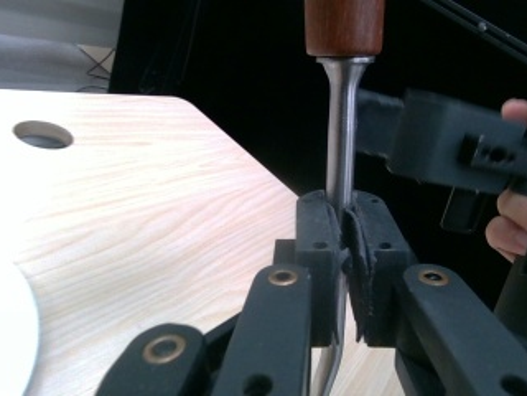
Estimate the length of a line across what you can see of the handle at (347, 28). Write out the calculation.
Physical size ≈ 1.9 cm
Edges: (305, 28), (382, 28)
Apparent size = 382 - 305 = 77 px
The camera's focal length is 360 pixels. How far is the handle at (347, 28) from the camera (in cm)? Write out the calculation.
Distance = focal length · physical size / apparent size = 360 · 1.9 / 77 = 8.9 cm
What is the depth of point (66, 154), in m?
0.348
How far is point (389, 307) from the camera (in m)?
0.080
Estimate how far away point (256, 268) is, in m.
0.357
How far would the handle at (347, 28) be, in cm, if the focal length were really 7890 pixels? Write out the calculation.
Distance = focal length · physical size / apparent size = 7890 · 1.9 / 77 = 194.7 cm
